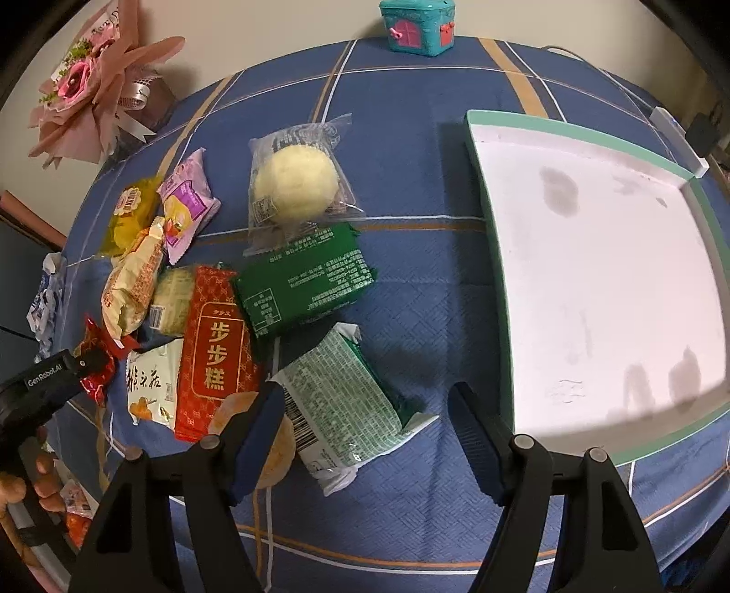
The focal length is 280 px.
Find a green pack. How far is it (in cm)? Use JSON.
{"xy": [318, 274], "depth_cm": 14.1}
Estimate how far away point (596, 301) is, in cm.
12.9
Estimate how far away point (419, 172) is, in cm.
17.7
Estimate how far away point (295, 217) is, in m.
0.164
